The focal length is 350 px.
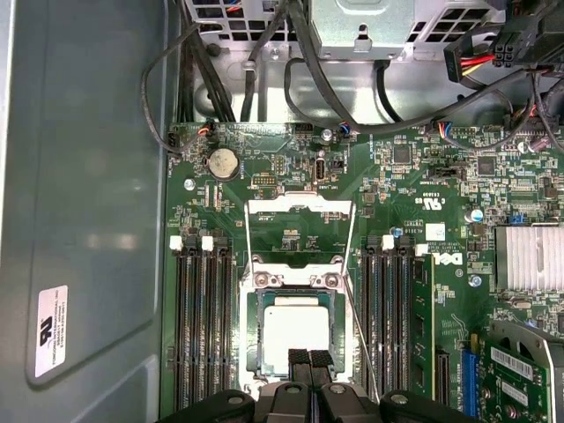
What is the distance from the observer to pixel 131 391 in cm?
20.4

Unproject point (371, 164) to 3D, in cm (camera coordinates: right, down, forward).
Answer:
(6.2, -3.6, 24.1)

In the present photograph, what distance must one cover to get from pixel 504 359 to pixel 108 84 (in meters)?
0.254

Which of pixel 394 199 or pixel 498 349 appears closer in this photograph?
pixel 498 349

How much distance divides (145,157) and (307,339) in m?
0.154

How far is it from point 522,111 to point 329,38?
6.35 inches

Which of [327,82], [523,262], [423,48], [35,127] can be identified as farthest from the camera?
[423,48]

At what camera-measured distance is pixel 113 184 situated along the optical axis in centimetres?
17.4

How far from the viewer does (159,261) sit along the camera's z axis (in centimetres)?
23.3

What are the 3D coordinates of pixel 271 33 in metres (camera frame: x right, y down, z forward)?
(-0.007, -0.124, 0.236)

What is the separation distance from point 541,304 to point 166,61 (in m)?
0.304

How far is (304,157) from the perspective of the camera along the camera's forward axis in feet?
0.793

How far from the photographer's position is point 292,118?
25.8 centimetres

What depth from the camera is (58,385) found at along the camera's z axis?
0.133 meters

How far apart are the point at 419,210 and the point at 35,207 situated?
215 mm

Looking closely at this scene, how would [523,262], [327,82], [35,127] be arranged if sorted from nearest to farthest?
[35,127] → [327,82] → [523,262]

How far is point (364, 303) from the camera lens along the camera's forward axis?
23.2 cm

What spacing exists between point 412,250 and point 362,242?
0.107 feet

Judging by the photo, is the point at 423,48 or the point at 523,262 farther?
the point at 423,48

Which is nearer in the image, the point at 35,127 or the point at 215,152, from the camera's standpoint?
the point at 35,127

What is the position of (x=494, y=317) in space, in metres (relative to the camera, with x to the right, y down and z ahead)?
(0.143, 0.068, 0.232)

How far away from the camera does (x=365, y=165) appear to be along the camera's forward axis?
24.1 centimetres

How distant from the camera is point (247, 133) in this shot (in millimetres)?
243
